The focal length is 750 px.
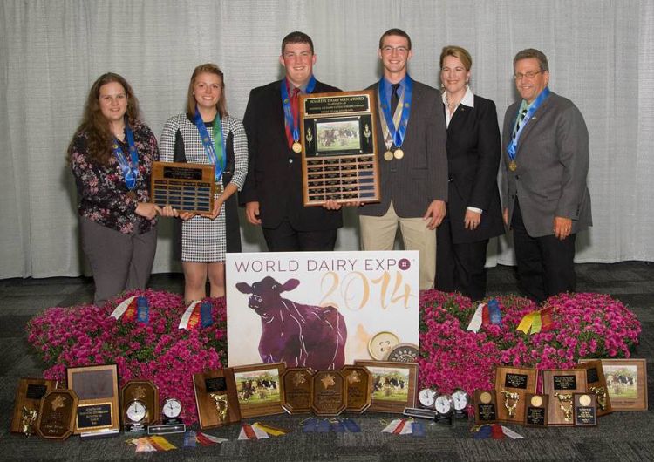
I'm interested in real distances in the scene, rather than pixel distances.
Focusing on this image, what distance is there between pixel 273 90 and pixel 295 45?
0.30 metres

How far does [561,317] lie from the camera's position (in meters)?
3.30

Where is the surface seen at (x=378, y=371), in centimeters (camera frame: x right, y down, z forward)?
(22, 60, 318)

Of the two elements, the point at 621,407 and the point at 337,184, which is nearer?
the point at 621,407

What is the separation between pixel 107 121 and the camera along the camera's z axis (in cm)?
378

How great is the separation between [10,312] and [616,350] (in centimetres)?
410

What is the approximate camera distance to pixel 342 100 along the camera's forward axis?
376 cm

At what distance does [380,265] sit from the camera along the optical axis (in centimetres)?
324

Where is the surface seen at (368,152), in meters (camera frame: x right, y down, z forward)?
(0.21, -0.40, 3.77)

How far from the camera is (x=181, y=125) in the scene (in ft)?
12.8

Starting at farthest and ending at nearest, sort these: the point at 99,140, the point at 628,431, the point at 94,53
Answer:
the point at 94,53
the point at 99,140
the point at 628,431

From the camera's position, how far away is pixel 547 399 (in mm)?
2986

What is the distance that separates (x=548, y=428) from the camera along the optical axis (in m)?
2.98

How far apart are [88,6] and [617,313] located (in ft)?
15.9

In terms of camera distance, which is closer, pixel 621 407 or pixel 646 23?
pixel 621 407

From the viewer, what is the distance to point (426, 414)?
121 inches

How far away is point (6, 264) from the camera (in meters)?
6.45

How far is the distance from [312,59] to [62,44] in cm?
315

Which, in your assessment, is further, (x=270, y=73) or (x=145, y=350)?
(x=270, y=73)

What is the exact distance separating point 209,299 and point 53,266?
10.8 ft

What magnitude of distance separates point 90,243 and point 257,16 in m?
3.05

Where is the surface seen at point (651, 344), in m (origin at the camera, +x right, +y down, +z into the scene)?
(1.82, 0.64, 4.21)

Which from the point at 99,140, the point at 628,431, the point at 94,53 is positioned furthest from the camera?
the point at 94,53
